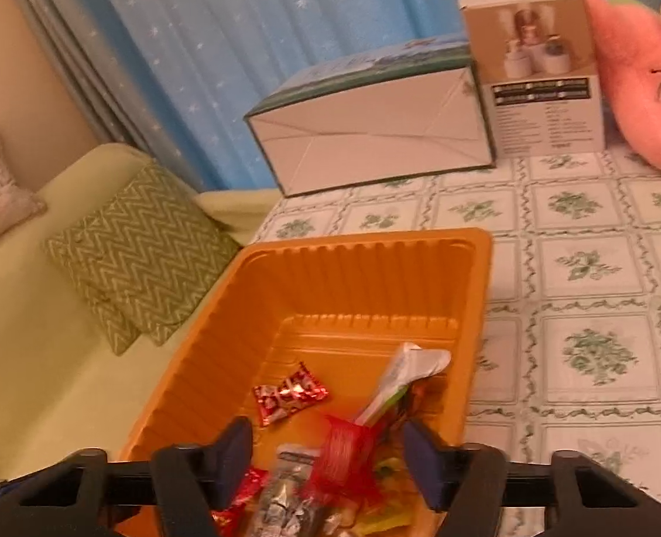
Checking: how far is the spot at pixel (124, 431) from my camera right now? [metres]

About 0.83 m from the camera.

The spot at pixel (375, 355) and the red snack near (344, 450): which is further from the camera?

The farther one is the spot at pixel (375, 355).

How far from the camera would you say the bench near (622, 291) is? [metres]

I'd estimate 0.27 m.

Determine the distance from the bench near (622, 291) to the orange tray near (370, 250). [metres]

Looks like 0.20 m.

